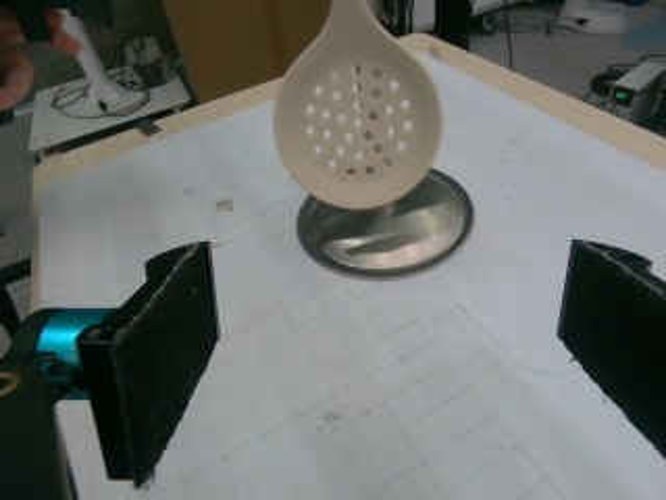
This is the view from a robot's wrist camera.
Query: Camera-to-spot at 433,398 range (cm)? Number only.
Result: 26.2
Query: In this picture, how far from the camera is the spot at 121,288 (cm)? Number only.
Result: 36.8
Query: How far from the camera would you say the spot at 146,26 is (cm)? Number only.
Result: 227.5
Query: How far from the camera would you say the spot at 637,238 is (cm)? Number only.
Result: 32.4
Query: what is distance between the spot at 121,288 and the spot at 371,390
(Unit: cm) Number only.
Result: 22.3
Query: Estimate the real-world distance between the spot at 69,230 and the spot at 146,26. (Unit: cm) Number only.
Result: 225.0
